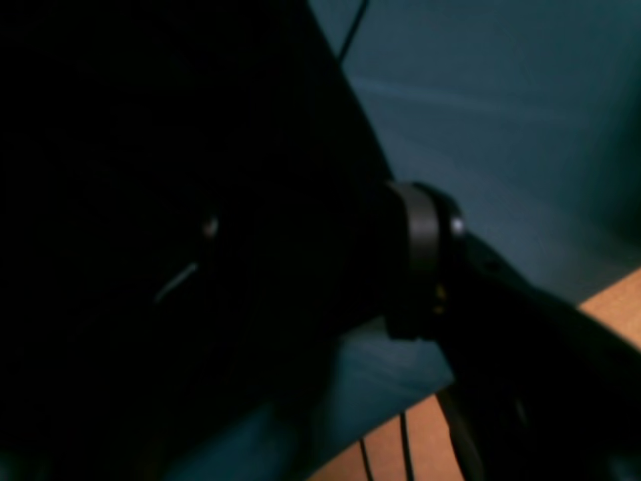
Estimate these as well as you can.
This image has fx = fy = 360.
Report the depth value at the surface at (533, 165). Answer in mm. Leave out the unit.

142

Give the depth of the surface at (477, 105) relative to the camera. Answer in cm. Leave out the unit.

14.3

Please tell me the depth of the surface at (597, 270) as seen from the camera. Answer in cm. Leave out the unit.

14.3

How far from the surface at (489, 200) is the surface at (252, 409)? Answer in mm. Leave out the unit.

142

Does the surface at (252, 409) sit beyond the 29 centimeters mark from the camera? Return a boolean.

False

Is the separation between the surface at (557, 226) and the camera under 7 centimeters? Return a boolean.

False

